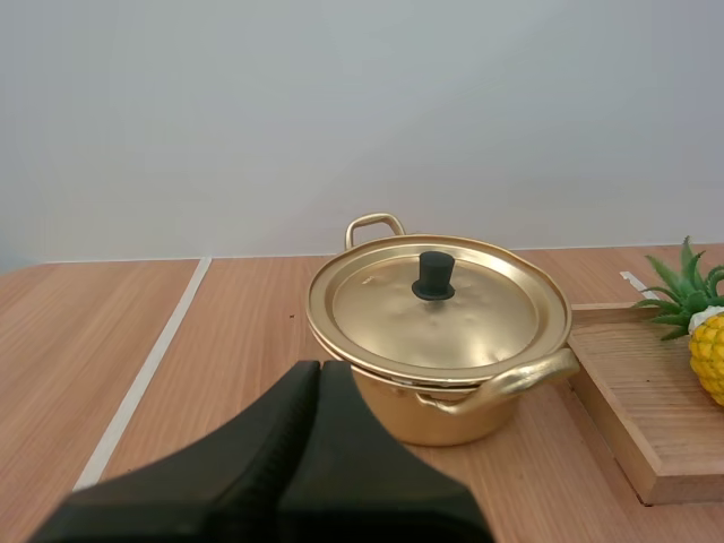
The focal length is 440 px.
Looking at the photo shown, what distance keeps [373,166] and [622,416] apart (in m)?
0.31

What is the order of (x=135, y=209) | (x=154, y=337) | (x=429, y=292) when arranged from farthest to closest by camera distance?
(x=135, y=209), (x=154, y=337), (x=429, y=292)

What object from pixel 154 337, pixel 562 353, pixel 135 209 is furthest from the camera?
pixel 135 209

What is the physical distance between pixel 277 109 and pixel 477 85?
193mm

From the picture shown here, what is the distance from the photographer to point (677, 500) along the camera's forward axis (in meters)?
0.24

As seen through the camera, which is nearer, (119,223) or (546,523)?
(546,523)

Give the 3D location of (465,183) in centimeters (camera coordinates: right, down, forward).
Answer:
(10.2, -9.0, 46.9)

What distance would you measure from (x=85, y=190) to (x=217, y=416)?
30.3 cm

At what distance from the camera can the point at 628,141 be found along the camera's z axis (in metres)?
0.45

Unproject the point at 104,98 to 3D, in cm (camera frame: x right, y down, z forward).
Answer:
(-24.7, -15.8, 40.5)

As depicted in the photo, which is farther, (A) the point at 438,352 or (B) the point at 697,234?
(B) the point at 697,234

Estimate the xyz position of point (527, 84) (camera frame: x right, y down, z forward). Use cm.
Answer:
(15.2, -17.7, 42.0)

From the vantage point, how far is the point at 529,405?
305mm

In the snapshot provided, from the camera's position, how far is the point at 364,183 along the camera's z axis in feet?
1.52

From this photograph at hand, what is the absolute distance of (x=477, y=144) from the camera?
0.45 metres

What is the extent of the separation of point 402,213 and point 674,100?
29.4cm

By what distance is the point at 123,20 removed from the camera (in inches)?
14.72

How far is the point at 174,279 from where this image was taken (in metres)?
0.46

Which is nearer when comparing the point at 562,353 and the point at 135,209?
the point at 562,353

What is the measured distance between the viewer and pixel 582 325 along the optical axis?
36.9 cm

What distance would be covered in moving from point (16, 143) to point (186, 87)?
178 mm

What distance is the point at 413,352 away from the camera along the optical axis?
247 mm

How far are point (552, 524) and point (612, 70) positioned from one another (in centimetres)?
39.9
